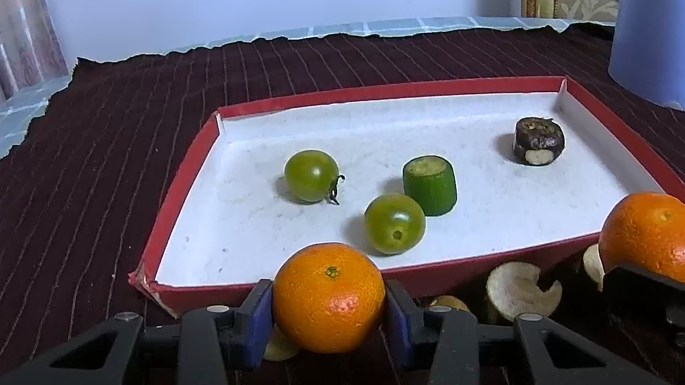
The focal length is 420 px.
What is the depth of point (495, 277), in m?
0.168
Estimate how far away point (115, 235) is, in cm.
26.8
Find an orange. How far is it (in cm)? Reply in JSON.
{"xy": [327, 287], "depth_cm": 13.0}
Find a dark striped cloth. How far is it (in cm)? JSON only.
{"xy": [37, 262], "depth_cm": 24.9}
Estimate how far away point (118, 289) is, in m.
0.225
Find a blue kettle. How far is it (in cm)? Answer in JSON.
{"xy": [671, 49], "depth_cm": 31.0}
